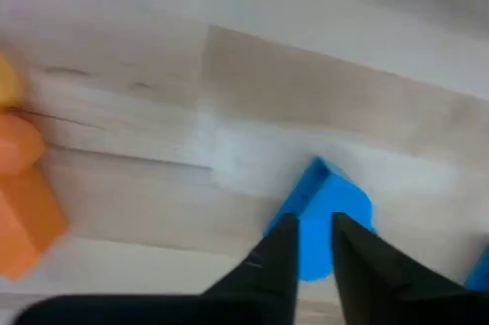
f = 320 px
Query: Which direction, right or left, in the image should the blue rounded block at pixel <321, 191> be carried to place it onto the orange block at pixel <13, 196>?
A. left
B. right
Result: A.
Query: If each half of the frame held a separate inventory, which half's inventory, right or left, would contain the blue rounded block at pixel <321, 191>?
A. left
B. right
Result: B.
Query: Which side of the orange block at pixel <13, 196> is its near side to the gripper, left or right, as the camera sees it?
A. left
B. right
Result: B.
